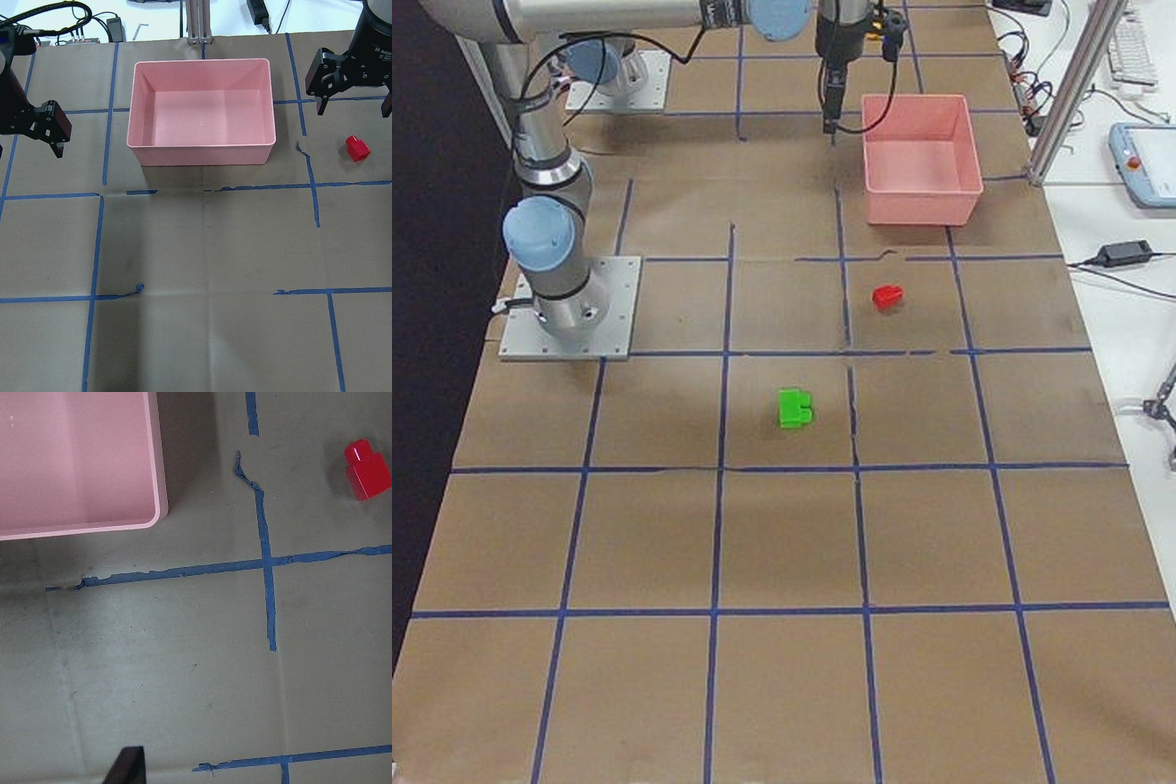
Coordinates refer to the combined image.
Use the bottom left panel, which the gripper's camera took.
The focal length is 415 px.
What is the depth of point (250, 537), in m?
0.456
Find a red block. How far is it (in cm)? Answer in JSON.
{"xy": [368, 468], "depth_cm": 41.4}
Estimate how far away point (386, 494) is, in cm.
44.8
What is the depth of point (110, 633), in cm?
47.6
